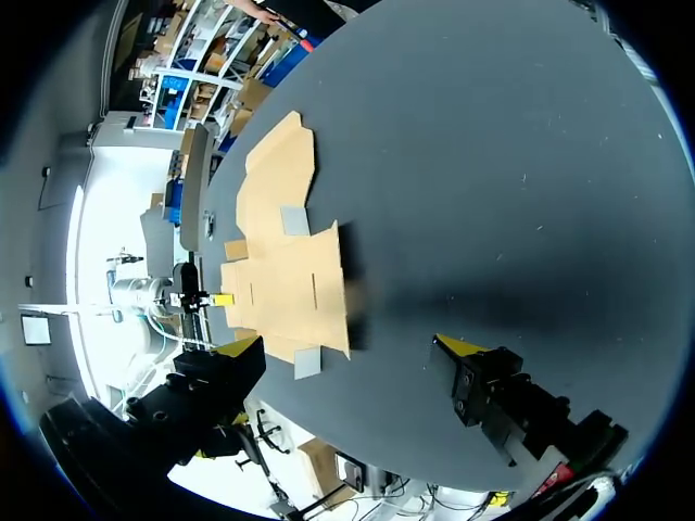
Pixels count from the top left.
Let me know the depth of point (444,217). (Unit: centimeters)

16.9 centimeters

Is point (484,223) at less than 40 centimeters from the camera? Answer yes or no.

yes

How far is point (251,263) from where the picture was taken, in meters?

0.374 meters

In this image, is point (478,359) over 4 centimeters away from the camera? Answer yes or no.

yes

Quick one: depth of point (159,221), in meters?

2.284 meters

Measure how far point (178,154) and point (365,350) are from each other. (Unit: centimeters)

377.8 centimeters

